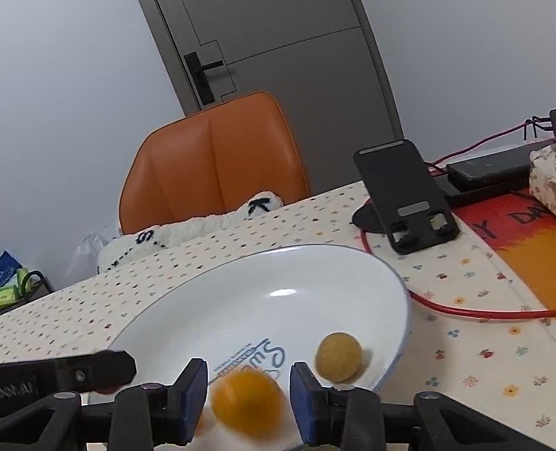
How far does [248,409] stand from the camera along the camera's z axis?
0.563 ft

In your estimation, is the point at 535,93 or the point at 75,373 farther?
the point at 535,93

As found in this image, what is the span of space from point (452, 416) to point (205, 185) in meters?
0.851

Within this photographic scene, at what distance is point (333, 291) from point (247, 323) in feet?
0.235

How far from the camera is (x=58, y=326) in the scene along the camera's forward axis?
1.427ft

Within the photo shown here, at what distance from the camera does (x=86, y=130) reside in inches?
64.57

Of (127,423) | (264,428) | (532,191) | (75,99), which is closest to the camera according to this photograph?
(127,423)

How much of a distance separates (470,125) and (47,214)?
1.859 metres

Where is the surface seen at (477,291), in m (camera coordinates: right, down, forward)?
(0.139, 0.042, 0.249)

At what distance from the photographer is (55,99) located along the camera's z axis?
157.5cm

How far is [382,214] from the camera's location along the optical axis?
35.0cm

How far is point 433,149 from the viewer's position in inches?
58.51

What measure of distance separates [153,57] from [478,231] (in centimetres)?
161.8

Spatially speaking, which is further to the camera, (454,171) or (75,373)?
(454,171)

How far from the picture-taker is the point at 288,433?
0.175 m

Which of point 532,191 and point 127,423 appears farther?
point 532,191

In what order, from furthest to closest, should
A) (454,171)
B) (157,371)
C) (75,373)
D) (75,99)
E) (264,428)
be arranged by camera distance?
1. (75,99)
2. (454,171)
3. (157,371)
4. (264,428)
5. (75,373)

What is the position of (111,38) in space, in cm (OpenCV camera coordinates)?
(-71.2, -85.4, 152.3)

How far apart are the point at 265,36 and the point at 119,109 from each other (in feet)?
2.326

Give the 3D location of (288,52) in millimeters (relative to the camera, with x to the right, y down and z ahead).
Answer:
(54, -756, 1621)

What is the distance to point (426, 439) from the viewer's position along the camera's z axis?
7.0cm

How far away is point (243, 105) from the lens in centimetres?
82.4

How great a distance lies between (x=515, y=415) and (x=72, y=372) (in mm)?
204
